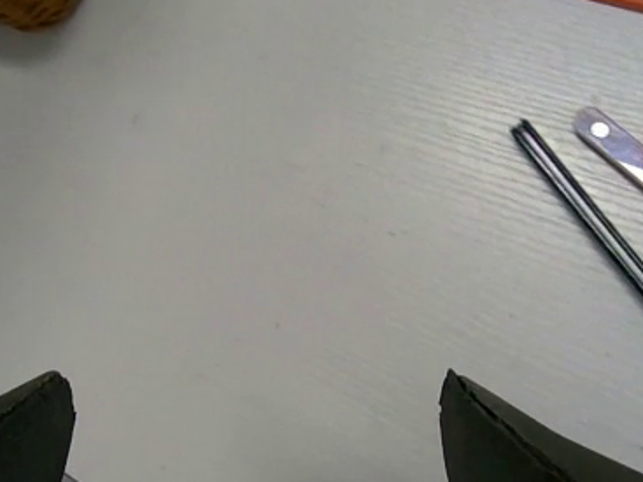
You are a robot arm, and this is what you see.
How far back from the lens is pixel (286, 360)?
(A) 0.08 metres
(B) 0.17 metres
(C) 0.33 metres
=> (C)
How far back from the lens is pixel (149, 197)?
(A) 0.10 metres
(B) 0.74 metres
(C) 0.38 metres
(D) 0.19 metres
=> (C)
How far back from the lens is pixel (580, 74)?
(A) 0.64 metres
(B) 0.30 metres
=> (B)
